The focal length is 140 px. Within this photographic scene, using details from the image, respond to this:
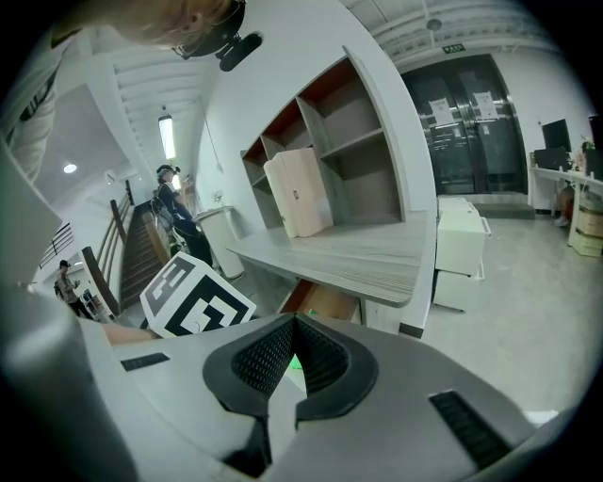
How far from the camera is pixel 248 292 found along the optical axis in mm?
1087

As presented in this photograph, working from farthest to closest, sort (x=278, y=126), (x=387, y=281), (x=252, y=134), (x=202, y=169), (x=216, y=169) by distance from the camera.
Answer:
(x=202, y=169) → (x=216, y=169) → (x=252, y=134) → (x=278, y=126) → (x=387, y=281)

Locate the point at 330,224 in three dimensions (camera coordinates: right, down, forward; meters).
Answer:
(0.121, -0.072, 0.561)

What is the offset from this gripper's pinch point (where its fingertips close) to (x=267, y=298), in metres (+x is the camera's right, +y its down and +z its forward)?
(-0.235, 0.363, 0.886)

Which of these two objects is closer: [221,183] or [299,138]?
[299,138]

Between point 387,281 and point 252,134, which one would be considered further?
point 252,134

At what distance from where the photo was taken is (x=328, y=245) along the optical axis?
38.9cm

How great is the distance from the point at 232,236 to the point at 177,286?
1480mm

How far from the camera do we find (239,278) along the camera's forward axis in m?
1.39

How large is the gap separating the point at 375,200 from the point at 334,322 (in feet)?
1.79

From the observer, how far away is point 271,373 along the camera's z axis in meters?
0.07

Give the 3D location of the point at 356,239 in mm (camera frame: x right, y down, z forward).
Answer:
(149, -8, 361)

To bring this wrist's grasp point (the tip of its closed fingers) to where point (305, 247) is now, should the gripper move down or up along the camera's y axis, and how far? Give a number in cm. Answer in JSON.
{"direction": "up", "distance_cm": 3.9}

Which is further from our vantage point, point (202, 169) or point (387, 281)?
point (202, 169)

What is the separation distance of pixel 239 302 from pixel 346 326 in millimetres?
91

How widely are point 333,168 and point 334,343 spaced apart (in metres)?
0.59

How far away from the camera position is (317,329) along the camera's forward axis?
0.266ft

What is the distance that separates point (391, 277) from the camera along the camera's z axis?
0.19m

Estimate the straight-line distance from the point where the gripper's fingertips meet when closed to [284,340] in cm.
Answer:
2.5

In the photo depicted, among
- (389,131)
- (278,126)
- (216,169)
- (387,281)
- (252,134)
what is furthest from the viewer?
(216,169)

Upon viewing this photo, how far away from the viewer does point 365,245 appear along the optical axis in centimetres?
31.7

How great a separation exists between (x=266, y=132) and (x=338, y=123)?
0.37 m

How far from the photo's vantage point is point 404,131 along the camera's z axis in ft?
1.08

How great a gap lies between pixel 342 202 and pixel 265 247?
1.225 ft

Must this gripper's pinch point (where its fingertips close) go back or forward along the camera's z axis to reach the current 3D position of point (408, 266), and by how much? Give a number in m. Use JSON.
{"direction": "forward", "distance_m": 0.087}

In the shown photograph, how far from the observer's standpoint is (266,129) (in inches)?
23.01

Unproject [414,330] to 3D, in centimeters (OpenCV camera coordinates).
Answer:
(60.7, 47.2, 56.5)
